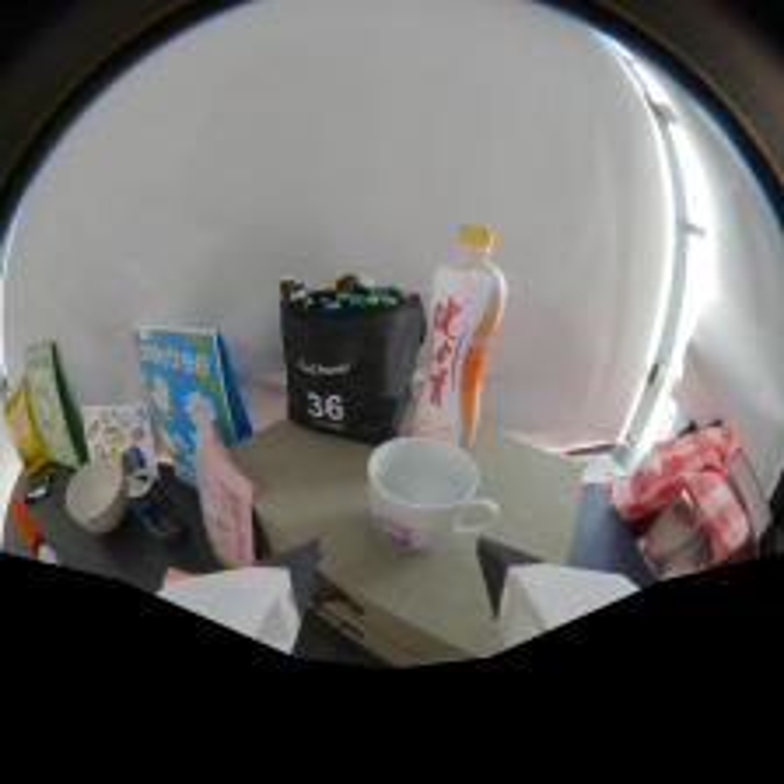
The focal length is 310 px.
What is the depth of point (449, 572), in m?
0.202
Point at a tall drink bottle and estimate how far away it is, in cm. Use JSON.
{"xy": [470, 295], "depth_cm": 23.6}
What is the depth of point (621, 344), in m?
0.510
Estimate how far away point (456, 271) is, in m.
0.236
